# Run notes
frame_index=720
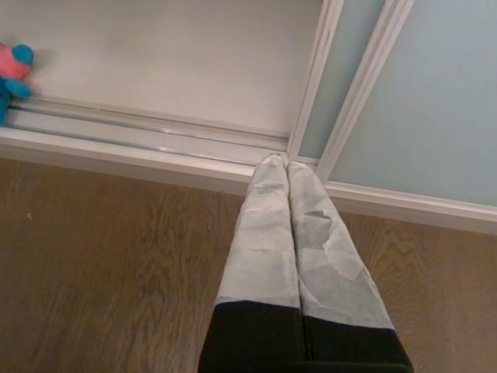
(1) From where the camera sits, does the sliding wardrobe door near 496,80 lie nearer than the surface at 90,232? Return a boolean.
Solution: True
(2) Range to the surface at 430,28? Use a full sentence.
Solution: The depth of the surface at 430,28 is 41.5 centimetres.
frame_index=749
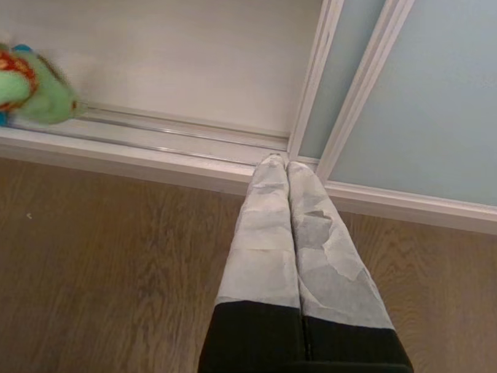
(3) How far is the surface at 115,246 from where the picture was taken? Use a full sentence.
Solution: The scene depth at the surface at 115,246 is 76.5 centimetres.
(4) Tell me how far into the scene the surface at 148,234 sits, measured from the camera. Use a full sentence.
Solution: In this image, the depth of the surface at 148,234 is roughly 78.2 centimetres.
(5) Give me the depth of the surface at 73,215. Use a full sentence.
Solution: Looking through the camera, the surface at 73,215 is about 78.6 centimetres away.
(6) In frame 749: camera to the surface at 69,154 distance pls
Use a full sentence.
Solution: The distance between the lens and the surface at 69,154 is 79.6 centimetres.
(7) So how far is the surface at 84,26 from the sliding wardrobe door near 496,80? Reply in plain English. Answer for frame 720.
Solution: Straight-line distance, the surface at 84,26 to the sliding wardrobe door near 496,80: 82.0 centimetres.
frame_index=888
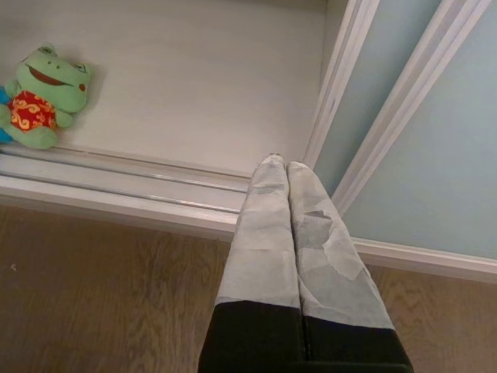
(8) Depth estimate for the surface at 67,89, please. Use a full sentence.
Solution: Measured from the camera, the surface at 67,89 is 72.3 centimetres away.
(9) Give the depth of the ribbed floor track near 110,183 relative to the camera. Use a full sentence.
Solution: The range from the camera to the ribbed floor track near 110,183 is 73.9 centimetres.
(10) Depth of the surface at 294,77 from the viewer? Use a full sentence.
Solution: The distance between the lens and the surface at 294,77 is 85.3 centimetres.
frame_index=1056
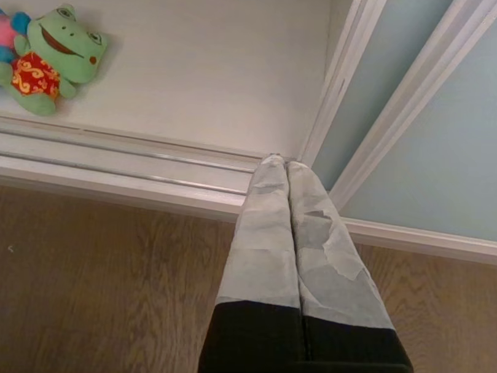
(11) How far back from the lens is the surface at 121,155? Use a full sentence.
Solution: The surface at 121,155 lies at roughly 71.8 centimetres from the camera.
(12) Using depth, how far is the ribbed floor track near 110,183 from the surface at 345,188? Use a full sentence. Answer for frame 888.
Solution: The ribbed floor track near 110,183 and the surface at 345,188 are 43.9 centimetres apart.
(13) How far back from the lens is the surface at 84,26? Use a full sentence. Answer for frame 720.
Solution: The estimated depth of the surface at 84,26 from the camera is 88.3 centimetres.
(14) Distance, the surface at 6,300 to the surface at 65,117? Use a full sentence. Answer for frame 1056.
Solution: Measured in 3D, the distance from the surface at 6,300 to the surface at 65,117 is 34.4 centimetres.
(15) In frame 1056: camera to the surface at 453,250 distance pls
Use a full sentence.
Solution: The camera sees the surface at 453,250 at a depth of 74.0 centimetres.
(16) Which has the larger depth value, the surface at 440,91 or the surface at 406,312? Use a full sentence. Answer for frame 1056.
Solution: Between the surface at 440,91 and the surface at 406,312, the greater distance from the camera belongs to the surface at 406,312.
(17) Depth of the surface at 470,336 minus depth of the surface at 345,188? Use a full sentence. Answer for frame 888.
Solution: From the viewpoint, the surface at 470,336 is farther than the surface at 345,188 by approximately 19.9 centimetres.
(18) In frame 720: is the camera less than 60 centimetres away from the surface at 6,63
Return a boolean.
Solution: False
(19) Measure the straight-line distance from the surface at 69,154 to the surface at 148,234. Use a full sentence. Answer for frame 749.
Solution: From the surface at 69,154 to the surface at 148,234 it is 23.1 centimetres.
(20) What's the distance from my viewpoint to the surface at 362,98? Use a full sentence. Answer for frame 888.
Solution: From the lens, the surface at 362,98 is about 41.7 centimetres away.
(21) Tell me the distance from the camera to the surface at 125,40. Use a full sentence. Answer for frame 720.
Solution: The surface at 125,40 lies at roughly 87.3 centimetres from the camera.
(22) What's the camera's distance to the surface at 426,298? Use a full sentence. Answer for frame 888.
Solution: From the lens, the surface at 426,298 is about 76.8 centimetres away.
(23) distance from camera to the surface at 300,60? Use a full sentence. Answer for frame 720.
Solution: From where the picture was taken, the surface at 300,60 is about 87.7 centimetres away.
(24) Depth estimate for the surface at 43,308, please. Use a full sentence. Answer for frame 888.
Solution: The estimated depth of the surface at 43,308 from the camera is 70.3 centimetres.
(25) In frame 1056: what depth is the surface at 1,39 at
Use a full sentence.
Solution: The camera's distance to the surface at 1,39 comes out to 69.5 centimetres.
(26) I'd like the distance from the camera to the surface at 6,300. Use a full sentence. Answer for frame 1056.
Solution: The surface at 6,300 lies at roughly 68.3 centimetres from the camera.
